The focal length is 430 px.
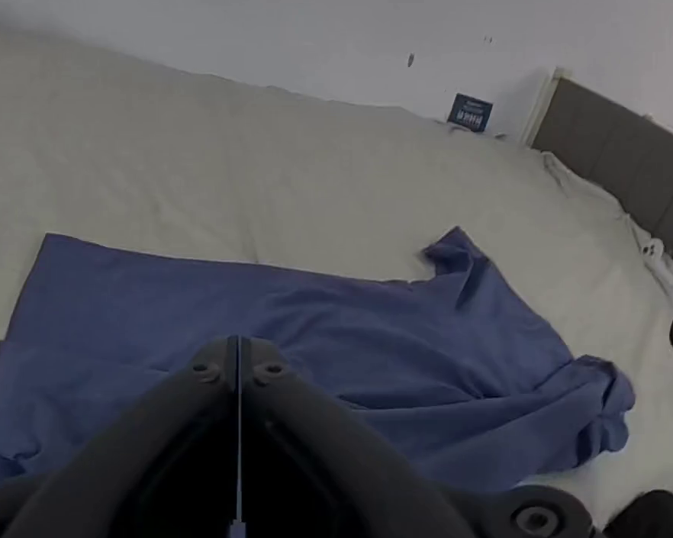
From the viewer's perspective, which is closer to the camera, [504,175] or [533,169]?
[504,175]

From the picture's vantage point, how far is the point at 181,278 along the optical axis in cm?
41.6

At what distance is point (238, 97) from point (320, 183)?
0.398 metres

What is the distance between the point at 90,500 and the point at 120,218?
458mm

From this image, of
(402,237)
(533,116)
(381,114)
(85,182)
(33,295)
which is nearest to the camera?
(33,295)

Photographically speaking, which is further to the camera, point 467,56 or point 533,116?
point 533,116

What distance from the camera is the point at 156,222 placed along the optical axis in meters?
0.471

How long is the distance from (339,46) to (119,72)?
67.9 cm

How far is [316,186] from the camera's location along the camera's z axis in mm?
692

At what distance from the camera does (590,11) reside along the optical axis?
1356mm

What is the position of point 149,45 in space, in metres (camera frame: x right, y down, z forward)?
(-0.519, -0.620, 1.020)

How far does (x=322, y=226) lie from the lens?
1.984 ft

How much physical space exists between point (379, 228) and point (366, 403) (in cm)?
32.8

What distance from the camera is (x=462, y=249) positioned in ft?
2.089

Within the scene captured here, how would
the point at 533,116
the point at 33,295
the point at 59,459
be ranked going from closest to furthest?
1. the point at 59,459
2. the point at 33,295
3. the point at 533,116

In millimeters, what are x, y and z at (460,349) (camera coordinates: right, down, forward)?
(141, 96, 489)

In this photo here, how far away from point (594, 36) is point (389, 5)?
97.0 centimetres

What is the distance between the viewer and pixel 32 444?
0.782 feet

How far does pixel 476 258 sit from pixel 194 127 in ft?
1.732

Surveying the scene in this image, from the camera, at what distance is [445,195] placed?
33.46 inches

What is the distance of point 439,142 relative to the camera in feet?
3.834

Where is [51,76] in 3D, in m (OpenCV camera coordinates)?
(-0.560, -0.360, 0.662)

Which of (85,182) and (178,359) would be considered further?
(85,182)
